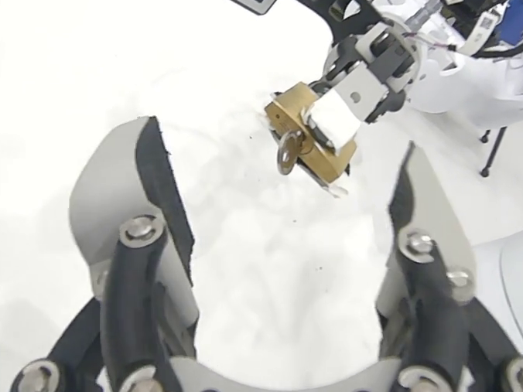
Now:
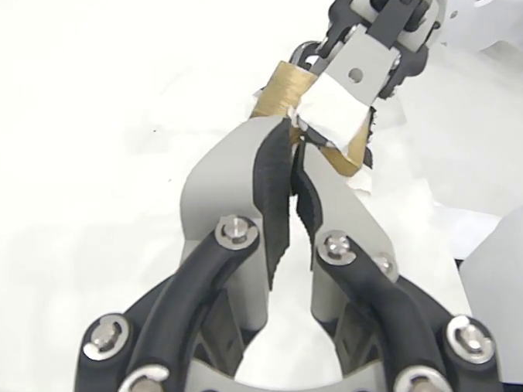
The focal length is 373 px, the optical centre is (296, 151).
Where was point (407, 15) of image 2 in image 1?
[397, 64]
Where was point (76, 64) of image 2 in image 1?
[77, 39]
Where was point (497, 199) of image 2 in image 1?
hidden
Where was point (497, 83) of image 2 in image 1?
[441, 151]
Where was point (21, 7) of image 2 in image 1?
out of view
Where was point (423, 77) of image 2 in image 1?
[377, 132]
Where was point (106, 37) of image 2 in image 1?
[108, 21]
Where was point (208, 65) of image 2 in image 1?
[198, 70]
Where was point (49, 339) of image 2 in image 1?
[6, 286]
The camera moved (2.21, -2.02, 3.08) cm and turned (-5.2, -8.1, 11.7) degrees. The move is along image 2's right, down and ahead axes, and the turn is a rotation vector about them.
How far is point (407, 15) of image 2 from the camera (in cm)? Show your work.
Same point in image 1: (397, 64)
Lens distortion: small
With the camera's turn undone = (397, 64) rotated by (5.2, 8.1, -11.7) degrees = (434, -4)
Parallax in x = 434 − 407 = 27 px
Pixels from centre = 434 − 296 = 138 px
Depth = (focal length × move right − pixels from centre × move ahead) ÷ parallax = (373 × 2.21 − 138 × 3.08) ÷ 27 = (824.33 − 425.04) ÷ 27 = 399.29 ÷ 27 = 14.8 cm
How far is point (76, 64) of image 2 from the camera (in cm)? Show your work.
Same point in image 1: (77, 39)
Lens distortion: too large to triangulate
Depth ≈ 33.8 cm
